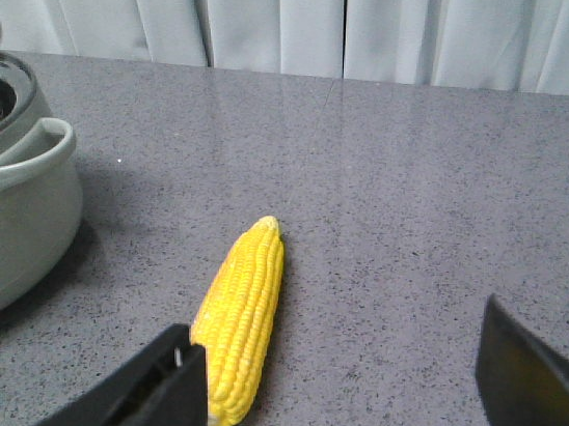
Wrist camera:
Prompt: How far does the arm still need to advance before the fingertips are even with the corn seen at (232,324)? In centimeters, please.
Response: 17.3 cm

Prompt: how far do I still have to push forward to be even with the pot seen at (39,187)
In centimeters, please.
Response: 24.0 cm

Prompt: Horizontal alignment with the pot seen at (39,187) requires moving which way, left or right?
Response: left

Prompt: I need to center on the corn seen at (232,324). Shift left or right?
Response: left

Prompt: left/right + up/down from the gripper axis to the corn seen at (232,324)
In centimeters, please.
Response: 6.4 cm to the left, 10.2 cm down

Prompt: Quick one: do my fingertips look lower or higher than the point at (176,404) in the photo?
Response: higher

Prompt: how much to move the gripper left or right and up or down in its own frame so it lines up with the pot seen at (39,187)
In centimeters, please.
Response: 20.4 cm to the left, 3.4 cm down

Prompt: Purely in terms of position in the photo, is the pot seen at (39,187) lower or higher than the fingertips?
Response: higher

